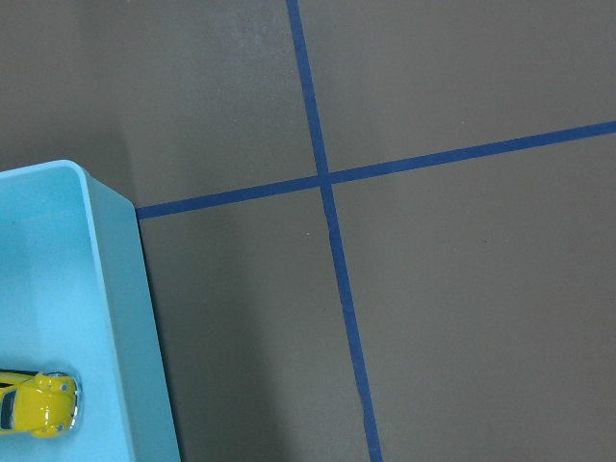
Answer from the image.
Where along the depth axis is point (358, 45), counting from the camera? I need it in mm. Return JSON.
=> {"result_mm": 398}
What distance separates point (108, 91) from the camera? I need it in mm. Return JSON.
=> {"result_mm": 396}
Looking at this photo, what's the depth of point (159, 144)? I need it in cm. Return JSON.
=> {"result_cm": 39.3}
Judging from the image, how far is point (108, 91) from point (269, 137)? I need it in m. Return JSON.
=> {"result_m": 0.150}
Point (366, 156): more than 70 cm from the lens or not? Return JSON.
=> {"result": false}
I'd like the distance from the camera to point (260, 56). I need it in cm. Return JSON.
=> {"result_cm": 39.8}
